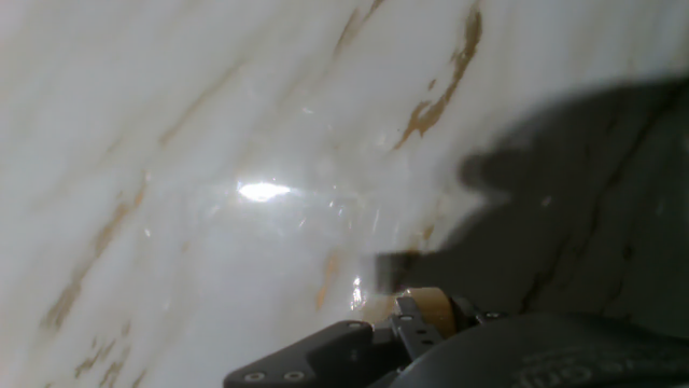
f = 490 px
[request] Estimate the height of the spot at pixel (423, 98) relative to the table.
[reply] 0.00 meters
